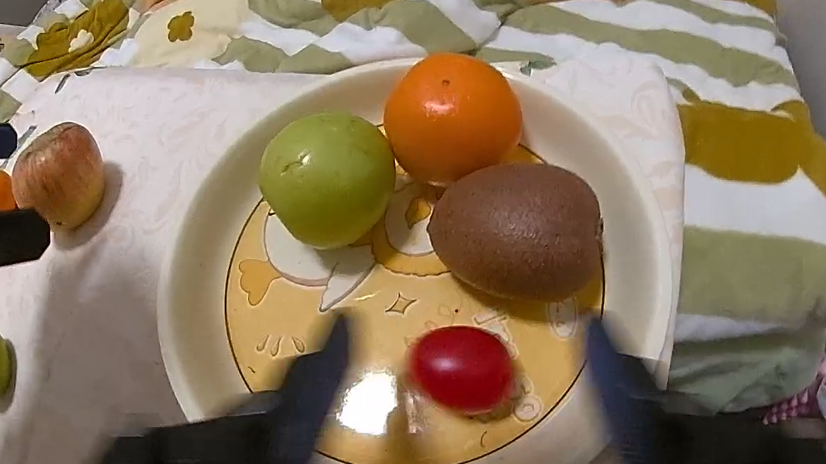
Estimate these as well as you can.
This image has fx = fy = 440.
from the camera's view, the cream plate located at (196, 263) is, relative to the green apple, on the left.
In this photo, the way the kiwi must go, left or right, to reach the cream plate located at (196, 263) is left.
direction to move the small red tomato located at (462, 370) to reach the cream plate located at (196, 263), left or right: left
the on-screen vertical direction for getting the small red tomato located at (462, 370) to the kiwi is up
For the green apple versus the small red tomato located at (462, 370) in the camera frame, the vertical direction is up.
